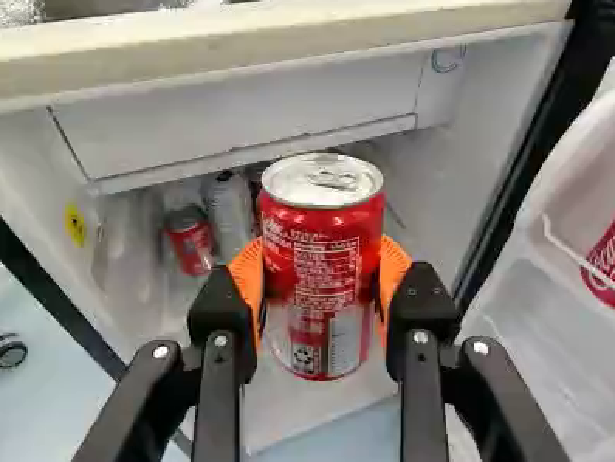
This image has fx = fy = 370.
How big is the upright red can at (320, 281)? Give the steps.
Physical span ~ 10.9 cm
Edges: (320, 154), (320, 380)
Span in the image = 380 - 154 = 226 px
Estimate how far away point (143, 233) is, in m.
0.481
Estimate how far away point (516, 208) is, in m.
0.391
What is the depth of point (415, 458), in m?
0.091
